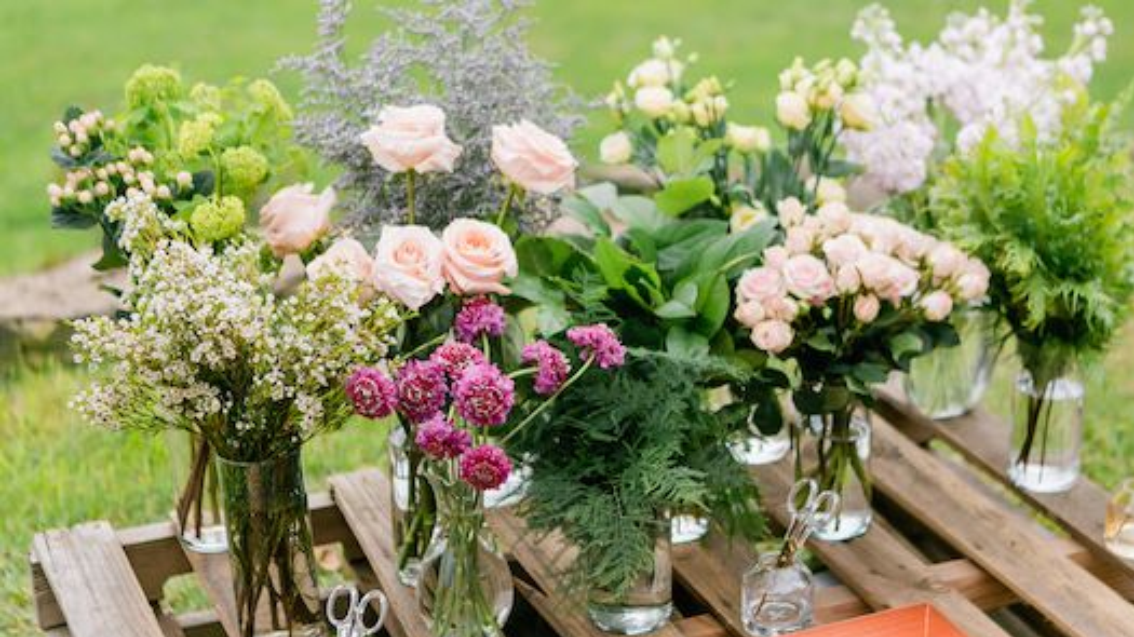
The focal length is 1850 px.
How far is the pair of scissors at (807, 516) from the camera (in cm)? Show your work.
Opposite edges: (821, 488), (777, 565)
Real size across the line of sight: about 11.5 cm
Apparent size = sqrt((821 - 777)^2 + (565 - 488)^2) = 89 px
Depth = focal length * real size / apparent size = 1850 * 11.5 / 89 = 239.0 cm
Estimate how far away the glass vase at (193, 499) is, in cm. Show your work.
Opposite edges: (187, 431), (204, 553)
Real size across the line of sight: about 17.0 cm
Apparent size = sqrt((204 - 187)^2 + (553 - 431)^2) = 123 px
Depth = focal length * real size / apparent size = 1850 * 17.0 / 123 = 255.7 cm
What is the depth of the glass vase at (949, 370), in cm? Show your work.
Opposite edges: (909, 400), (994, 321)
Real size across the line of sight: about 18.6 cm
Apparent size = sqrt((994 - 909)^2 + (400 - 321)^2) = 116 px
Depth = focal length * real size / apparent size = 1850 * 18.6 / 116 = 296.6 cm
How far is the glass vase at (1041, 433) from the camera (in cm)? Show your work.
Opposite edges: (1056, 378), (1047, 494)
Real size across the line of sight: about 17.0 cm
Apparent size = sqrt((1056 - 1047)^2 + (494 - 378)^2) = 116 px
Depth = focal length * real size / apparent size = 1850 * 17.0 / 116 = 271.1 cm
